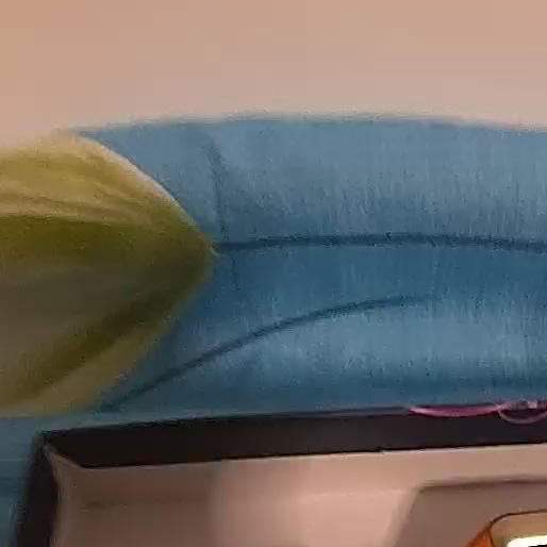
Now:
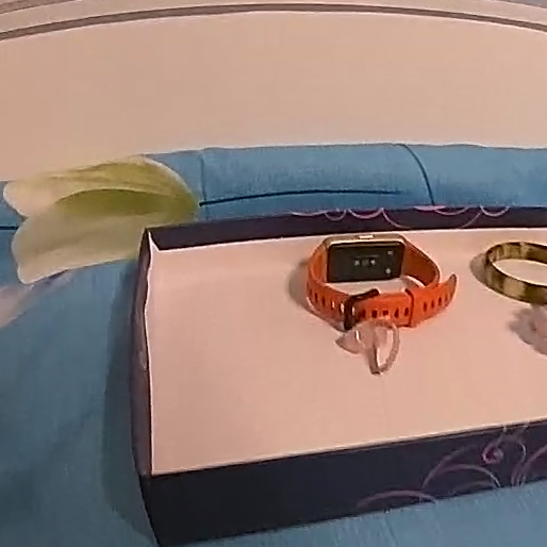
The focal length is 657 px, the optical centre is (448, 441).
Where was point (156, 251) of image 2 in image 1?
[72, 471]
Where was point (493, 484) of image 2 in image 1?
out of view
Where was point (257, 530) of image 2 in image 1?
out of view
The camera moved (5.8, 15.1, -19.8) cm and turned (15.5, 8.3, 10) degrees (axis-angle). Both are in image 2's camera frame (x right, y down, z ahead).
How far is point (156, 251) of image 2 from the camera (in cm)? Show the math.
In image 1: (72, 471)
Lens distortion: too large to triangulate
Depth ≈ 30.3 cm
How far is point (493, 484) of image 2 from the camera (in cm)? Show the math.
In image 1: out of view, so can't triangulate
Depth ≈ 23.0 cm
